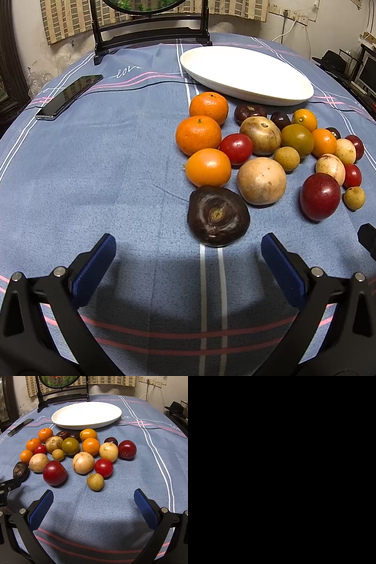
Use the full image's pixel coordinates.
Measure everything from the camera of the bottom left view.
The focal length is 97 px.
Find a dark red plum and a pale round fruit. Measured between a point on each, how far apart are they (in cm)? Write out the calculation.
Dark red plum: pixel (127, 449), depth ≈ 17.4 cm
Pale round fruit: pixel (83, 463), depth ≈ 15.8 cm
Gap in the image plane ≈ 8.4 cm
Depth gap = 17.4 - 15.8 = 1.6 cm
Distance = √(gap in the image plane² + depth gap²) = √(8.4² + 1.6²) = 8.6 cm
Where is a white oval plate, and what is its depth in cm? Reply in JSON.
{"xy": [86, 415], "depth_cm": 34.8}
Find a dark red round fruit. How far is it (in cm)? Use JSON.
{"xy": [54, 472], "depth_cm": 13.5}
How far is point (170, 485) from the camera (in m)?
0.135
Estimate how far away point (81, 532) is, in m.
0.100
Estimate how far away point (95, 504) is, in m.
0.132
